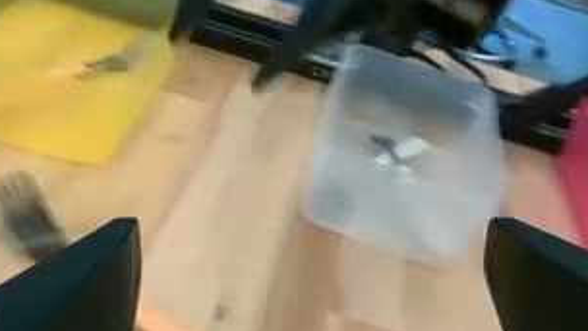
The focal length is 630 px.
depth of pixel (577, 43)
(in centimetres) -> The camera is 360.9 cm from pixel (577, 43).
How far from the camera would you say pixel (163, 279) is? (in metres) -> Approximately 0.352 m.
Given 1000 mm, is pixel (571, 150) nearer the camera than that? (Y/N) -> Y
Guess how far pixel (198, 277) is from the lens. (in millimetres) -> Pixel (198, 277) sits about 360 mm away.
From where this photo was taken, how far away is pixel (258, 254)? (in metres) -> Roughly 0.391 m from the viewpoint.
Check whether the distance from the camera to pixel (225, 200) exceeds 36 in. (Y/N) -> N
